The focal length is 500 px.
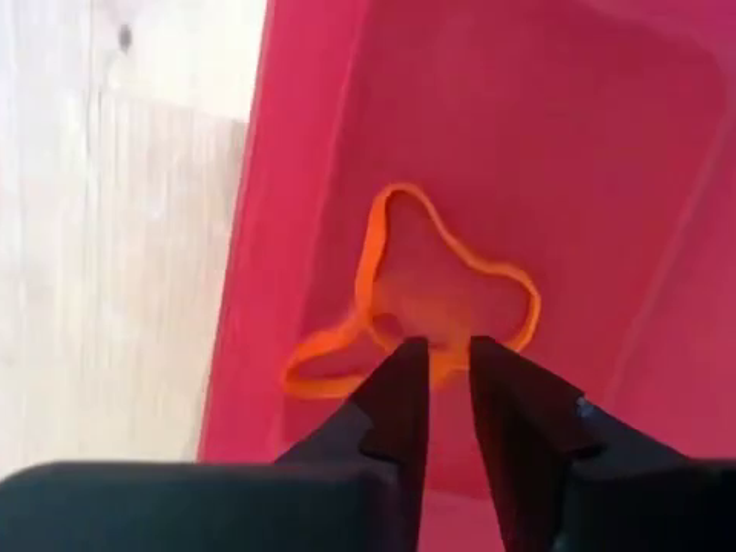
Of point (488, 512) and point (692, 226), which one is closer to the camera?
point (692, 226)

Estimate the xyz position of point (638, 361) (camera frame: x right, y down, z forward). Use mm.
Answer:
(92, 29, 161)

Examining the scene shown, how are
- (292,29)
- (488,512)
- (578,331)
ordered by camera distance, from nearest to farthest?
(292,29) → (578,331) → (488,512)

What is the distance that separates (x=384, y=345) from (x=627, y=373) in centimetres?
8.4

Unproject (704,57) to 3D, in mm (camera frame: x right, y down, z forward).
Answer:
(94, -61, 133)

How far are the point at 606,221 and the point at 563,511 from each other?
0.370 ft

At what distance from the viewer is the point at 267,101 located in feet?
0.47

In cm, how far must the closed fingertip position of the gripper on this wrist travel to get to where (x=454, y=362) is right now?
5.8

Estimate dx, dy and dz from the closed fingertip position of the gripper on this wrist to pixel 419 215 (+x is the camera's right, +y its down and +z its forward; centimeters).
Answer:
(-0.2, -3.8, 4.2)

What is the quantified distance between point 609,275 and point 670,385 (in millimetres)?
48

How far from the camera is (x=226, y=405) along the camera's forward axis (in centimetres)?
17.3

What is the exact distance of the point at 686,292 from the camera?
153 millimetres

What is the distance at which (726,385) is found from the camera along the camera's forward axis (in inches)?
6.40

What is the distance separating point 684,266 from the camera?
0.15m

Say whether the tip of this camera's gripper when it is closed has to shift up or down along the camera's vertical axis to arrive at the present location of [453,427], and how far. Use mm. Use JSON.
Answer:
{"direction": "down", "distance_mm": 33}

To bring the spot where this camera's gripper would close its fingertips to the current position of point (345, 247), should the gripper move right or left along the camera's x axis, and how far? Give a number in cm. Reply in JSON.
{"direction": "left", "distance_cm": 2.4}

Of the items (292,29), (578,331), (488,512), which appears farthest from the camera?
(488,512)

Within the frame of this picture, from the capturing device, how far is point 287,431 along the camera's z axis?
0.574 feet

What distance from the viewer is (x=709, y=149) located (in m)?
0.14

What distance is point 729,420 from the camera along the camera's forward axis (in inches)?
6.56

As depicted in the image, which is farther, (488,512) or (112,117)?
(488,512)

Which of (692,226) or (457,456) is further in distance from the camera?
(457,456)

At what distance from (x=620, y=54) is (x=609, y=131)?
0.02m

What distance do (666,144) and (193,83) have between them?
13.8 centimetres

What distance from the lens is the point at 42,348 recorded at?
0.565 feet

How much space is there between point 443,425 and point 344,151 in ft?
0.32

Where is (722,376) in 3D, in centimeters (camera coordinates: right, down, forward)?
(12.2, 3.5, 16.2)
